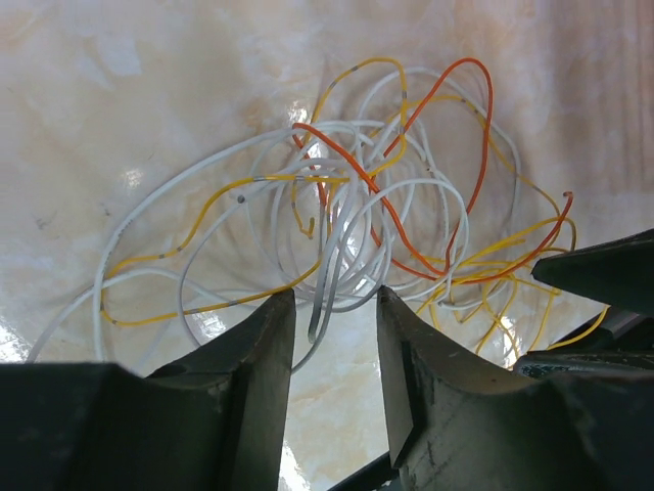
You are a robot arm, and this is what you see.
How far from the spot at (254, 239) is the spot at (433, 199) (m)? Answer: 0.101 m
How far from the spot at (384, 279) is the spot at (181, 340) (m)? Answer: 0.104 m
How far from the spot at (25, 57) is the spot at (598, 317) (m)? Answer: 0.367 m
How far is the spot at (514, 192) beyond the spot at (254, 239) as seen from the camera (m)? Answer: 0.054 m
